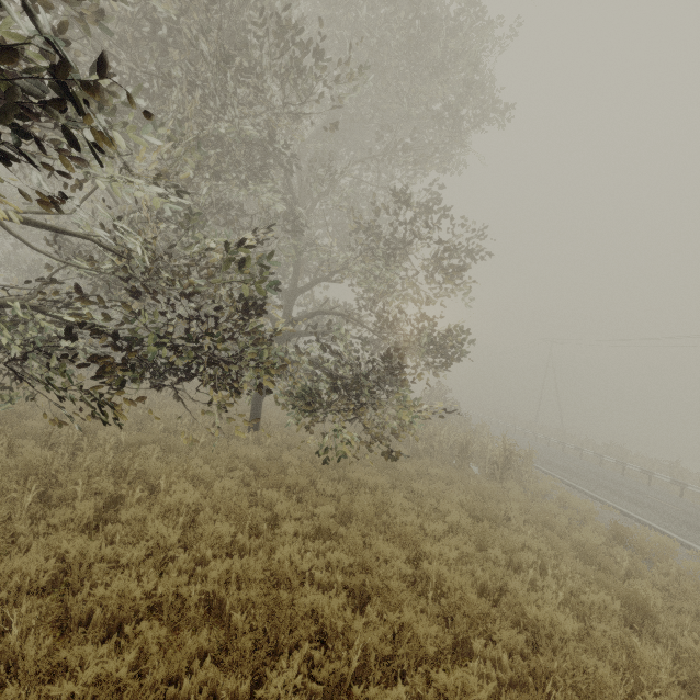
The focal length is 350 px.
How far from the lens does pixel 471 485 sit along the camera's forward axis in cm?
1120

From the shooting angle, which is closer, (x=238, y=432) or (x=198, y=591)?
(x=198, y=591)

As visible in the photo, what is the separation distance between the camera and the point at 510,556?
24.8 feet

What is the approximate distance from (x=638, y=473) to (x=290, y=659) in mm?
29150

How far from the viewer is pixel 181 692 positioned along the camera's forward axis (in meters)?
3.23

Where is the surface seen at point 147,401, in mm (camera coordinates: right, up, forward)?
(-8237, -2091, 14277)

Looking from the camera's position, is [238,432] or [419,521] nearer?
[238,432]

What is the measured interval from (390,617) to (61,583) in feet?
14.0

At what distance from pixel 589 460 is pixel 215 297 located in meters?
32.0

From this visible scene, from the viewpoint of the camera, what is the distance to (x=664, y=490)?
817 inches

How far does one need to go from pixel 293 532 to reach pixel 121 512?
295 centimetres

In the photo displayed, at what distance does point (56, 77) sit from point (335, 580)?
6278mm

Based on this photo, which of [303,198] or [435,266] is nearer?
[435,266]

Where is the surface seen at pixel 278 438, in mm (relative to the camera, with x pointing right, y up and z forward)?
(-2595, -3200, 12660)

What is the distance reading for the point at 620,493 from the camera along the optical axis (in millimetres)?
15949

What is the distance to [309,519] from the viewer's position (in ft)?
23.4

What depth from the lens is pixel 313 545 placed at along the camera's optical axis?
245 inches

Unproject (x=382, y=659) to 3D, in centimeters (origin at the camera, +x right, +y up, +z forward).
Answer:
(38, -366, 414)

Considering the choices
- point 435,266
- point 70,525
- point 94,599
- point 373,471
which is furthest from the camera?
point 373,471

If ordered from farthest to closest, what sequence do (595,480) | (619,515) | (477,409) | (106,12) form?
(477,409), (595,480), (619,515), (106,12)

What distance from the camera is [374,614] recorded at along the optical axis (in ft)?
15.5

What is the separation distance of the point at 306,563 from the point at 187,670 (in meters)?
2.14
